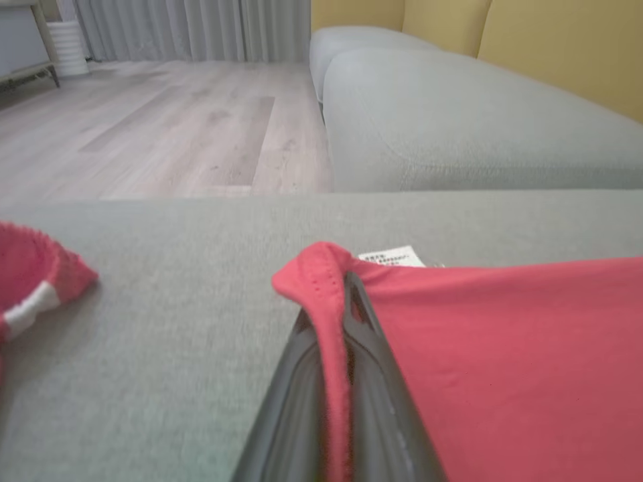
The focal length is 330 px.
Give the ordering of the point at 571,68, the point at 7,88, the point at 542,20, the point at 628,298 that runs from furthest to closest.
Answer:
1. the point at 7,88
2. the point at 542,20
3. the point at 571,68
4. the point at 628,298

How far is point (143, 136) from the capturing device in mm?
1448

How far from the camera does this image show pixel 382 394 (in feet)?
0.21

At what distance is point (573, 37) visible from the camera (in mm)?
810

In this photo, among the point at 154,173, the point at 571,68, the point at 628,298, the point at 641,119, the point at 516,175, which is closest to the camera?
the point at 628,298

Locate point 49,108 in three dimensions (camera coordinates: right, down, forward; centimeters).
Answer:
(-147.8, -72.5, 181.7)

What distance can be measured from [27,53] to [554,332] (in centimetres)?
281.2

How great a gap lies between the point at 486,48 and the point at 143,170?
1.34m

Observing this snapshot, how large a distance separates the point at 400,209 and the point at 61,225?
24.2 centimetres

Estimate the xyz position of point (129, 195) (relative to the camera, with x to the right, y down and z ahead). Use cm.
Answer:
(-58.4, -13.9, 102.3)

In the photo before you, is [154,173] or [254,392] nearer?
[254,392]

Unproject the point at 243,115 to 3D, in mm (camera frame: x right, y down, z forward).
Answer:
(-394, -637, 1708)

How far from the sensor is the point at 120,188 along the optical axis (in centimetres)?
106.3

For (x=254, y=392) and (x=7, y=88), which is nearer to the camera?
(x=254, y=392)

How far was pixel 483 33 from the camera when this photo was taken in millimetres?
1253

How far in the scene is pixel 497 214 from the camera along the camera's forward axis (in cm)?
24.0

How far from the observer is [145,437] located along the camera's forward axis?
0.366 feet

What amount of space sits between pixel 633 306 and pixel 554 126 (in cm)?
45.7

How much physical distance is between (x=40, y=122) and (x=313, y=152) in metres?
1.37

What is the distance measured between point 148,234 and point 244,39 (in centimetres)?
341.6

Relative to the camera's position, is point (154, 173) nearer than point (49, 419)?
No

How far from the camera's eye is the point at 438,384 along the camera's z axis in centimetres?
11.9

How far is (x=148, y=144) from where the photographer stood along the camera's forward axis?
1372mm
